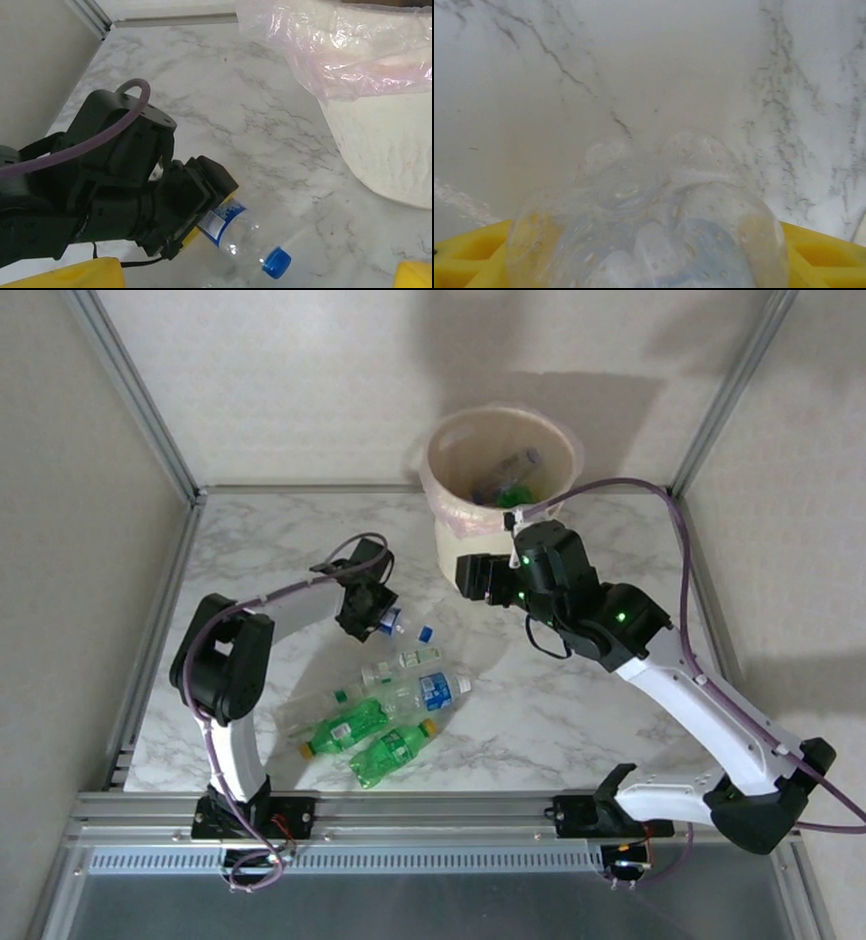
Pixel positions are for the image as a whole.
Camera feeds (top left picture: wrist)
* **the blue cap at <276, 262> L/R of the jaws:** right
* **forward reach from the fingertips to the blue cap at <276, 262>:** 0.218 m
